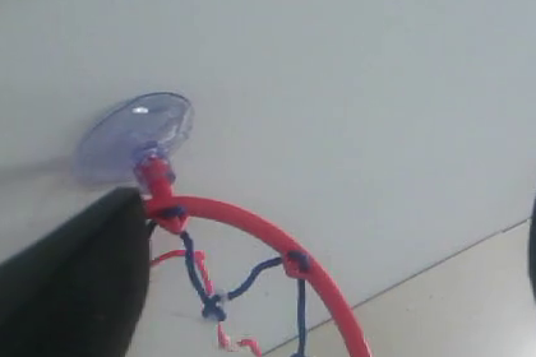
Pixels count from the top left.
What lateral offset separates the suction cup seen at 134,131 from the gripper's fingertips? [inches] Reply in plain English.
Looks like 2.5 inches to the left.
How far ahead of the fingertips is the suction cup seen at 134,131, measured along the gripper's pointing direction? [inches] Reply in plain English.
Estimated 2.8 inches.
